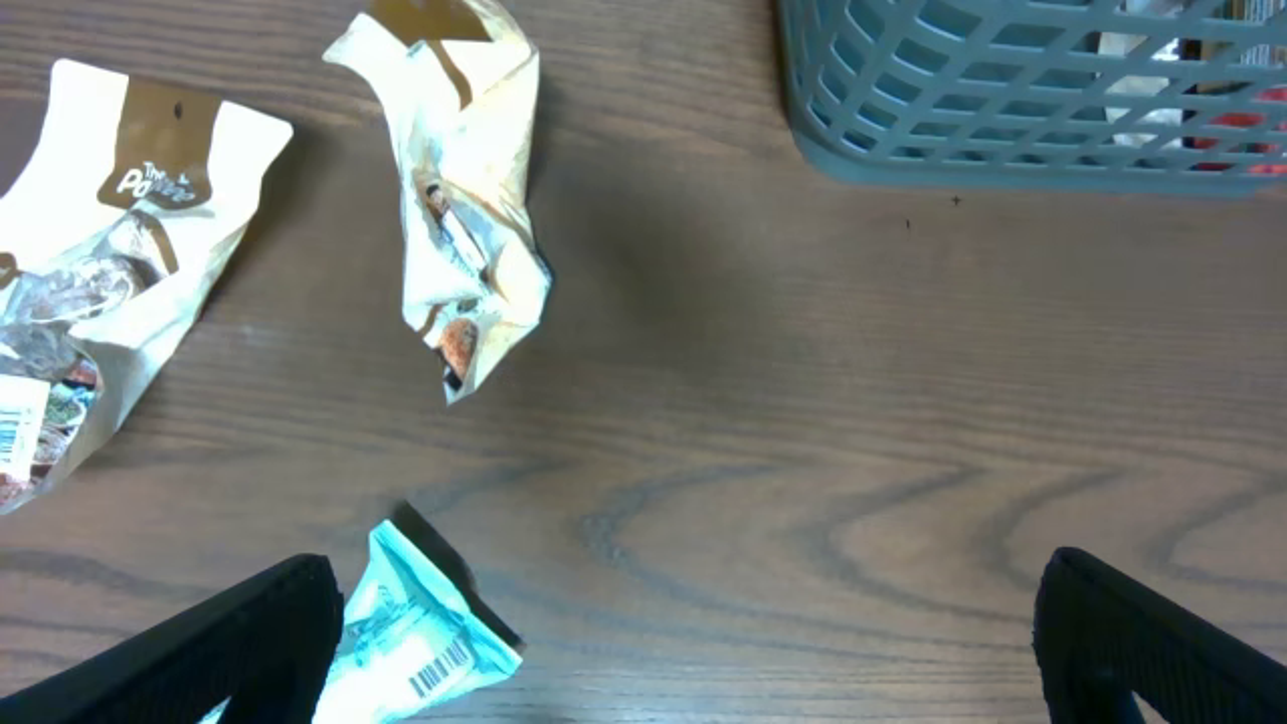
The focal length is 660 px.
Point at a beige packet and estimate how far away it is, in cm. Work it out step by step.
Position in the image: (131, 200)
Edges: (7, 512), (176, 90)
Span in the image = sqrt((176 - 7)**2 + (512 - 90)**2) = 455 px
Real span ~ 20.4 cm
Depth = focal length * real span / span in the image = 660 * 20.4 / 455 = 29.6 cm
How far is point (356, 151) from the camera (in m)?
0.354
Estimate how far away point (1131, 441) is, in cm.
36.2
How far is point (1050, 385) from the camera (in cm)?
36.6
